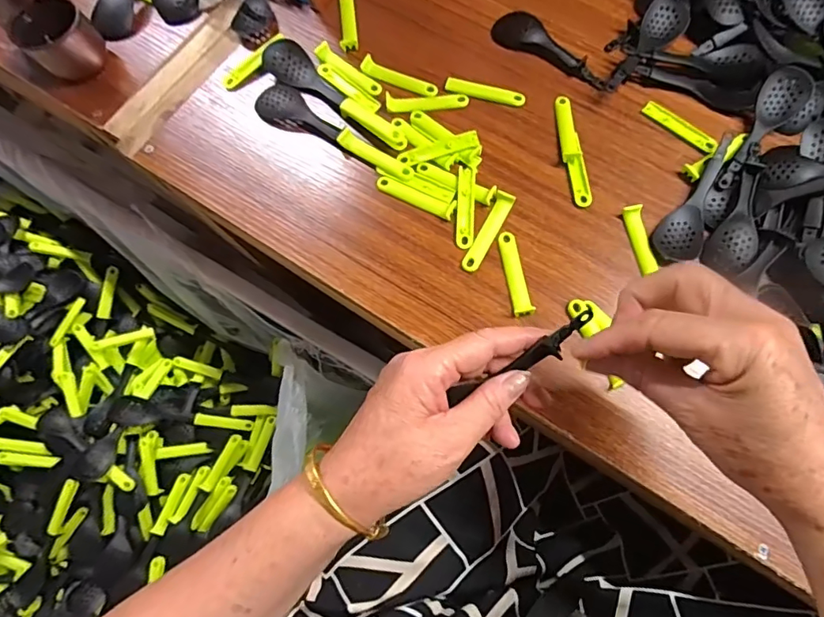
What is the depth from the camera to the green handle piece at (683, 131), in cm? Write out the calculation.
Edges: (644, 105), (715, 150)
Actual span across the view ≈ 7.8 cm
Apparent span = √((715 − 644)² + (150 − 105)²) = 84 px
Focal length ≈ 510 px
Depth = focal length × actual span / apparent span = 510 × 7.8 / 84 = 47.4 cm
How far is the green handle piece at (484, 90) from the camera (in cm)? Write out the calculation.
Edges: (445, 83), (525, 102)
Actual span across the view ≈ 7.9 cm
Apparent span = √((525 − 445)² + (102 − 83)²) = 82 px
Depth = focal length × actual span / apparent span = 510 × 7.9 / 82 = 49.1 cm
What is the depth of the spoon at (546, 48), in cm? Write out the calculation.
Edges: (490, 33), (604, 83)
Actual span across the view ≈ 12.1 cm
Apparent span = √((604 − 490)² + (83 − 33)²) = 124 px
Depth = focal length × actual span / apparent span = 510 × 12.1 / 124 = 49.8 cm
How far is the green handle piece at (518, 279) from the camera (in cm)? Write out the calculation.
Edges: (502, 232), (525, 316)
Actual span across the view ≈ 7.3 cm
Apparent span = √((525 − 502)² + (316 − 232)²) = 87 px
Depth = focal length × actual span / apparent span = 510 × 7.3 / 87 = 42.8 cm
